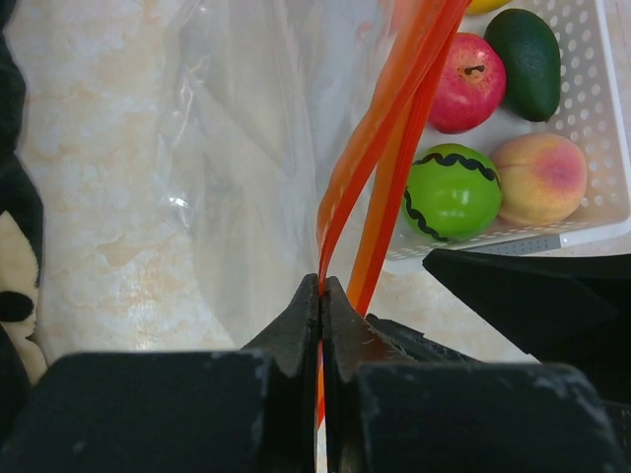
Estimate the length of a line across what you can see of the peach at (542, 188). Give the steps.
Real span ~ 7.7 cm
Edge pixels: (535, 133), (547, 224)
Apparent span = sqrt((547 - 535)**2 + (224 - 133)**2) = 92 px
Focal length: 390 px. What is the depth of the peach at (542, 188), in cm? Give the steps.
Depth = focal length * real span / apparent span = 390 * 7.7 / 92 = 32.6 cm
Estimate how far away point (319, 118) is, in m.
0.37
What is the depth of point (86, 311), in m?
0.37
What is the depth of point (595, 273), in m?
0.15
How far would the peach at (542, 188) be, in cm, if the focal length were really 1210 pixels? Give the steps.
Depth = focal length * real span / apparent span = 1210 * 7.7 / 92 = 101.3 cm
